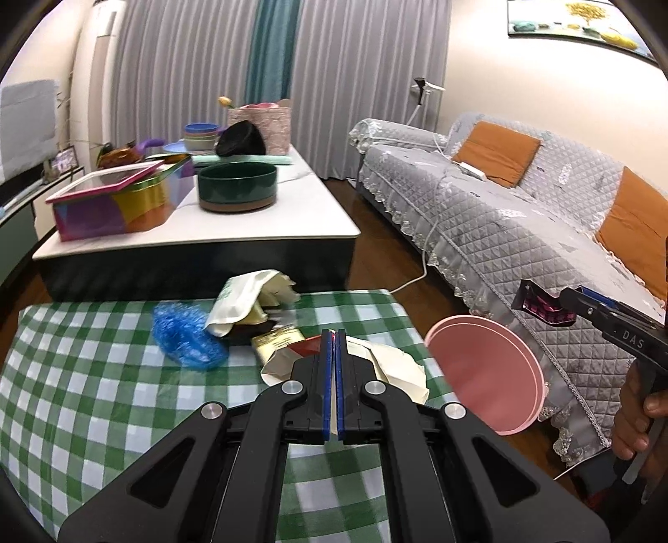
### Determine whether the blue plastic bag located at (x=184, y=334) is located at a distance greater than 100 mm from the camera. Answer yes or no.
yes

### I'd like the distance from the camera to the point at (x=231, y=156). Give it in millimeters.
636 mm

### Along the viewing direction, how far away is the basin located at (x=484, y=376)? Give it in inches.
18 in

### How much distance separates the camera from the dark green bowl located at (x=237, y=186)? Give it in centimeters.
35 cm

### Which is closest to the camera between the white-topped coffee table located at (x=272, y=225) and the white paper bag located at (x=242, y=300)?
the white paper bag

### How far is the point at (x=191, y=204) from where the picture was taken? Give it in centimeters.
39 cm

